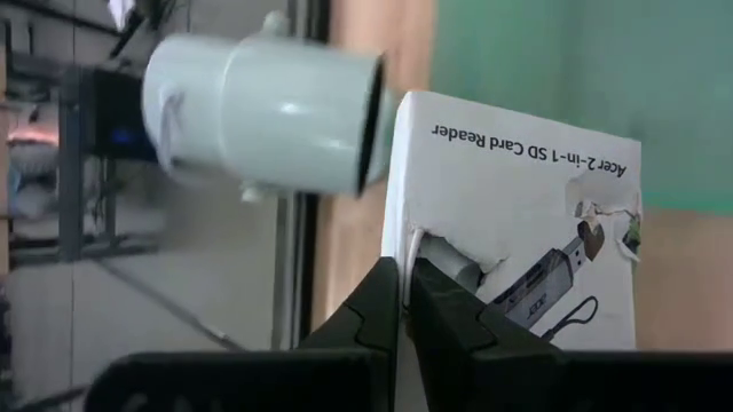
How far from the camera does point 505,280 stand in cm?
11.3

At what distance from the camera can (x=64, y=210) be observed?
201.9cm

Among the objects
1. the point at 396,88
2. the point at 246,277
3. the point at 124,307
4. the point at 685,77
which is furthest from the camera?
the point at 124,307

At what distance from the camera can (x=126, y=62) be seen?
2.461m

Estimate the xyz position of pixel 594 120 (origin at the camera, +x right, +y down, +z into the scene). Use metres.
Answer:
(0.149, -0.059, 0.243)

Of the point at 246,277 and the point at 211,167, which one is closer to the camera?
the point at 211,167

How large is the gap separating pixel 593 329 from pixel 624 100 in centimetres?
18.2

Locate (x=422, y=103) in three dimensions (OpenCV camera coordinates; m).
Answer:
(0.016, -0.033, 0.116)

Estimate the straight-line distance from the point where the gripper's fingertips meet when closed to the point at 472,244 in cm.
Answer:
2.3

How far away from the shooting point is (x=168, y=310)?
2.546 m

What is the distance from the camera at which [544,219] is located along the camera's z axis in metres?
0.117

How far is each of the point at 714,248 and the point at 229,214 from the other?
207.7 cm

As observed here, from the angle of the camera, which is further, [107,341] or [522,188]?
[107,341]

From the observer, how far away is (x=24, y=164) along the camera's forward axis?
2.045 m

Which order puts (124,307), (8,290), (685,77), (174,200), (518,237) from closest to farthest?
(518,237) < (685,77) < (174,200) < (124,307) < (8,290)

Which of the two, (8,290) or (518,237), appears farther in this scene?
(8,290)

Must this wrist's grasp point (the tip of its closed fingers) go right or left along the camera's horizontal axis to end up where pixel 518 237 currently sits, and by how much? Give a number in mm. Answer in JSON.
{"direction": "right", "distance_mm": 36}

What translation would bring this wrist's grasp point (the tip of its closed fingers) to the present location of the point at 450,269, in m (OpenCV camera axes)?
(0.014, -0.001, 0.002)

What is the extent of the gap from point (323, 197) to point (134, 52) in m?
2.713

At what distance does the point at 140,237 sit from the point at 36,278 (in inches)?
60.98

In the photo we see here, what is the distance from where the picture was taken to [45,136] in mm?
2059

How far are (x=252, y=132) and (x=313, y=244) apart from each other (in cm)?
19.9

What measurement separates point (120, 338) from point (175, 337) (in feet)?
2.863

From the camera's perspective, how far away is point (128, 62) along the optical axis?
2.457 m

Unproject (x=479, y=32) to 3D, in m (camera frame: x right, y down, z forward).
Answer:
(0.087, -0.140, 0.292)

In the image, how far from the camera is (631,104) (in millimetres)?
231

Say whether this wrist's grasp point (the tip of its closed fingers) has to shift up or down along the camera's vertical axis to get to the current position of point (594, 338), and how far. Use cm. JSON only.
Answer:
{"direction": "down", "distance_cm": 2.2}
